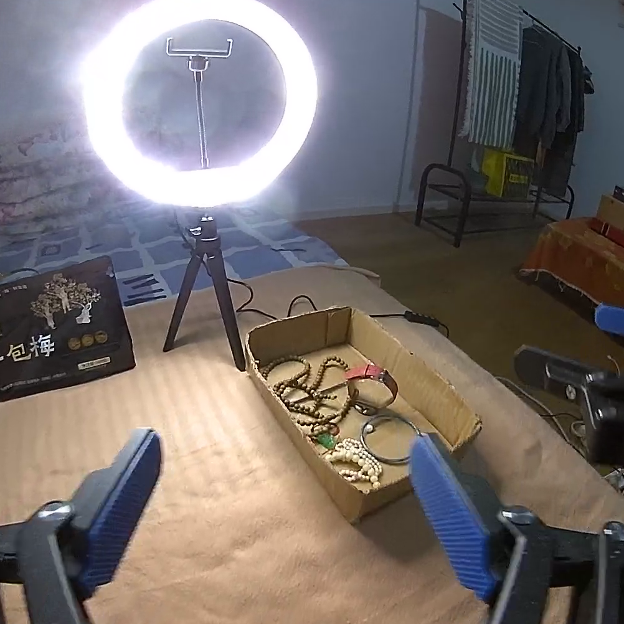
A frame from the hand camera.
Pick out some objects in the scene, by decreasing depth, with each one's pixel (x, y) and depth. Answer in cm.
1. yellow box: [510, 175], 180.8 cm
2. brown bead necklace: [306, 412], 44.2 cm
3. cardboard box: [425, 398], 43.3 cm
4. red strap watch: [373, 372], 41.9 cm
5. white bead bracelet: [351, 451], 38.3 cm

